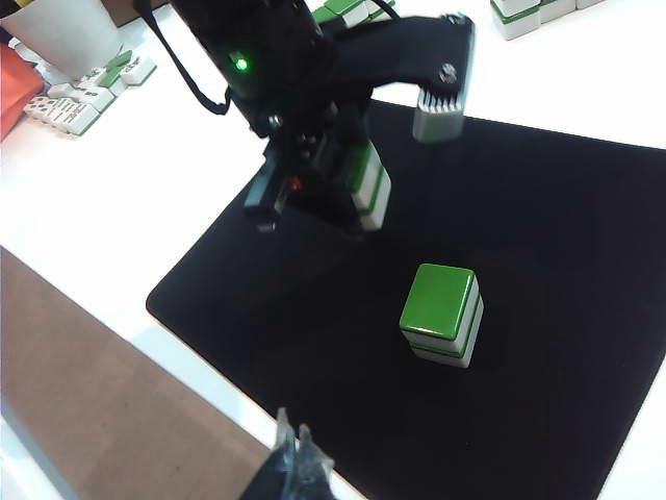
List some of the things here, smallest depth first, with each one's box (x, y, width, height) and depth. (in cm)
- red object: [289, 176, 14, 15], 25.4 cm
- black mat: [148, 104, 518, 395], 30.8 cm
- white bucket: [0, 0, 123, 79], 74.1 cm
- red object: [0, 45, 44, 95], 79.6 cm

